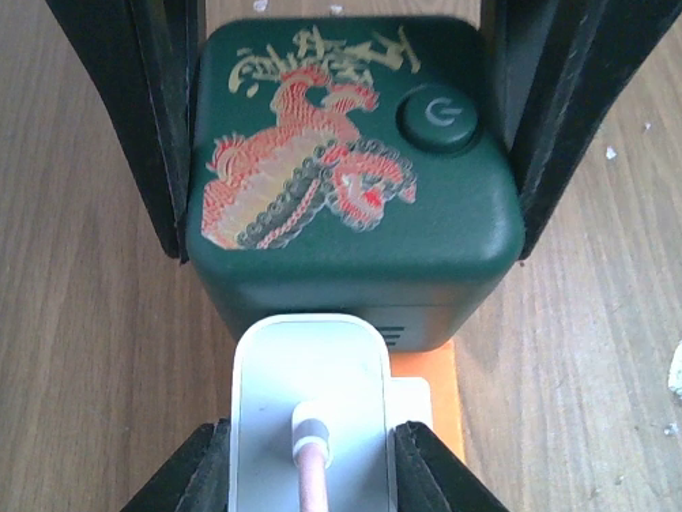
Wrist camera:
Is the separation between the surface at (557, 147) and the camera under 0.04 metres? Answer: No.
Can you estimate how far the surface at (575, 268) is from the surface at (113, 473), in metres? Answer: Around 0.162 metres, point to point.
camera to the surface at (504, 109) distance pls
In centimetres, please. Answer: About 9.6 centimetres.
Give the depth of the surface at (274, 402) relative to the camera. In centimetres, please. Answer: It's 9.1 centimetres away.
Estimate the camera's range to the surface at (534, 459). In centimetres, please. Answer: It's about 16.1 centimetres away.
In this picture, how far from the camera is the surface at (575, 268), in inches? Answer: About 7.3 inches.
